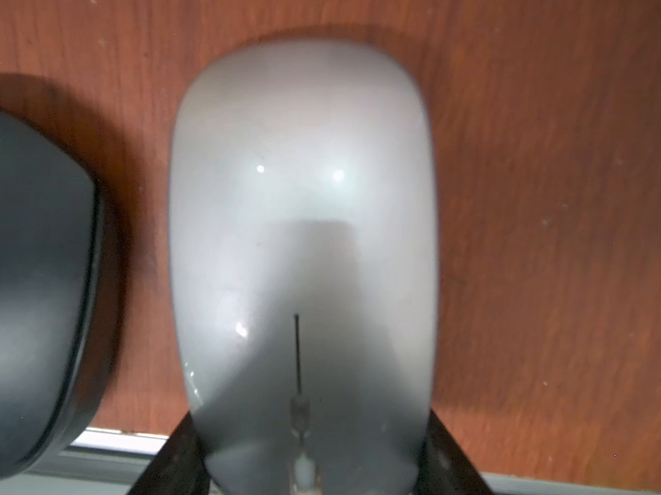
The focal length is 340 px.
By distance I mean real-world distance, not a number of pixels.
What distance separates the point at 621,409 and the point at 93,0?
183 millimetres

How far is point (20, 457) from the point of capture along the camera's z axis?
84 mm

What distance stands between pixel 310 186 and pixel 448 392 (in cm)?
8.2

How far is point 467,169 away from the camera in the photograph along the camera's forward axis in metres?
0.09

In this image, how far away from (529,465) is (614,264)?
7.2 centimetres

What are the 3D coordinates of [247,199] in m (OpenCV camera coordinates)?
(-0.017, -0.009, 0.070)

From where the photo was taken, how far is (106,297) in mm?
86

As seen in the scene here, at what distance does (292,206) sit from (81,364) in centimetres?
6.5

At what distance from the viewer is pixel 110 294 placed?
0.288 feet

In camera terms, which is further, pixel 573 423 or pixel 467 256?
pixel 573 423

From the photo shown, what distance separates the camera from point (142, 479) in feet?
0.23

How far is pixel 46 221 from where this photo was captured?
0.07 meters

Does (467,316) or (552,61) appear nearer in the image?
(552,61)

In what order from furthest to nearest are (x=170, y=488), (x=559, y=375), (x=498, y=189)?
(x=559, y=375)
(x=498, y=189)
(x=170, y=488)

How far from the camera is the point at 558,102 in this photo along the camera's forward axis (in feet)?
0.28

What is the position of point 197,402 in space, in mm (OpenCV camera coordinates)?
(-31, 33, 80)

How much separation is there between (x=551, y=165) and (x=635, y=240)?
33mm

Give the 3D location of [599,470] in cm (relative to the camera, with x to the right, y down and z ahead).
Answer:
(9.4, 7.2, 12.8)

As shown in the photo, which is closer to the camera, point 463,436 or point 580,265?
point 580,265

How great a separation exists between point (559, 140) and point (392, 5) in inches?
2.04

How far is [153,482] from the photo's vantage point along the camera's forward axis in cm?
7.0

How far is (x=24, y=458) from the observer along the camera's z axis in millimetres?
85

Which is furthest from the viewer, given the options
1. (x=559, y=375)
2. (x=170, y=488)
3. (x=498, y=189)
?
(x=559, y=375)
